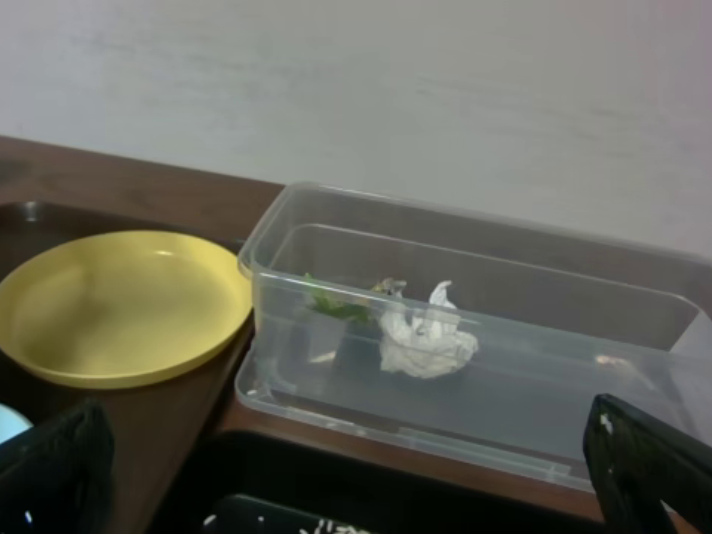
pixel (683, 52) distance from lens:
0.493 m
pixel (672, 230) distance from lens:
0.580 m
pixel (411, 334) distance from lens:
0.270 m
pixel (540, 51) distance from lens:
0.510 m
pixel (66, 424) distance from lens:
0.082 m
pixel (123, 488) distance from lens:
0.248 m
